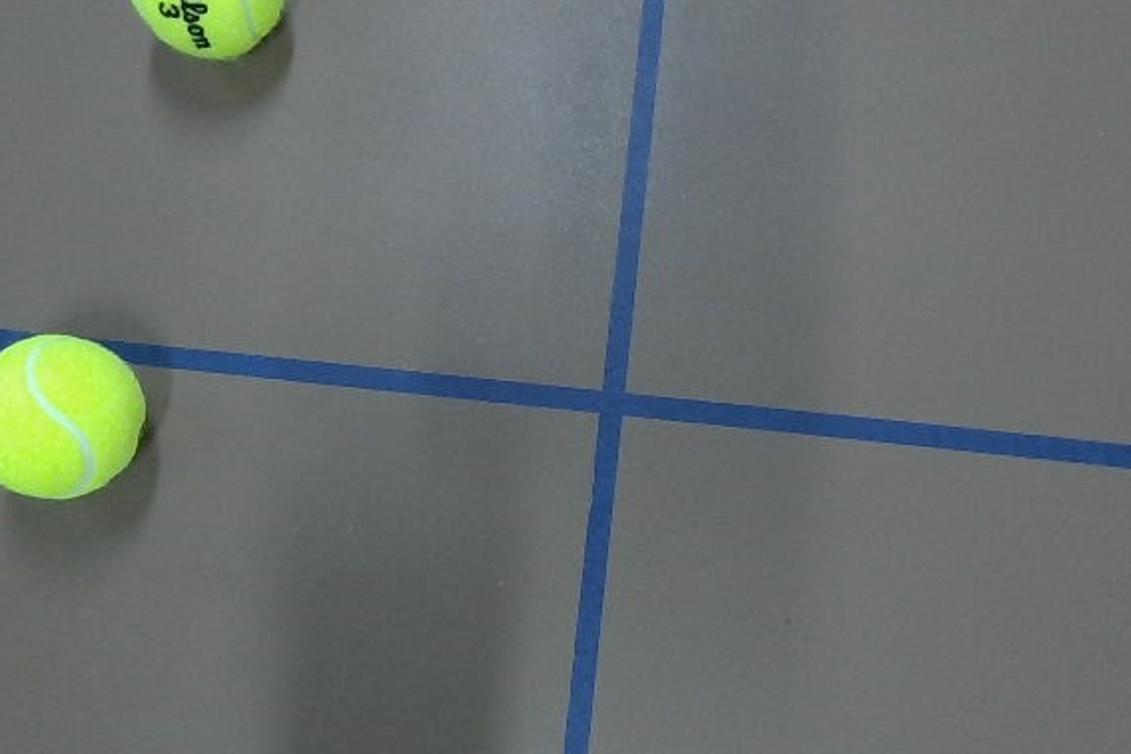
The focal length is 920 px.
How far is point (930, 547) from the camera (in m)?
0.385
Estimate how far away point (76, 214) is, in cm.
43.3
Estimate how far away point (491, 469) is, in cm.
40.2
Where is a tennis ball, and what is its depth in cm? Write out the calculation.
Pixel: (52, 413)
Edges: (53, 336), (53, 497)
Apparent size = 497 - 336 = 161 px
Real size ≈ 6.4 cm
Depth = focal length · real size / apparent size = 920 · 6.4 / 161 = 36.6 cm
